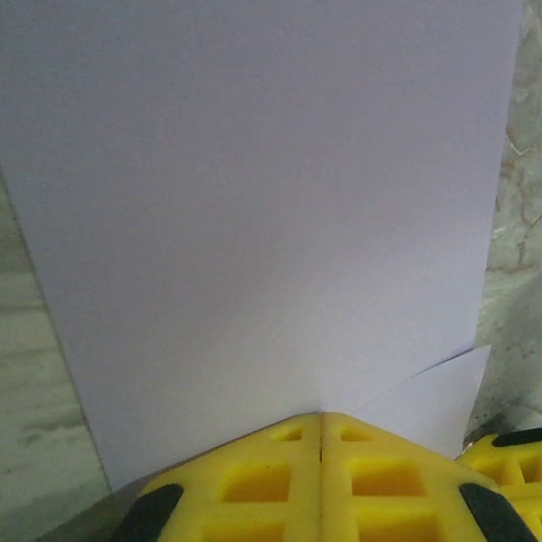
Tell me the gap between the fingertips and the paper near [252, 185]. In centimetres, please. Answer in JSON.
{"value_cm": 5.6}
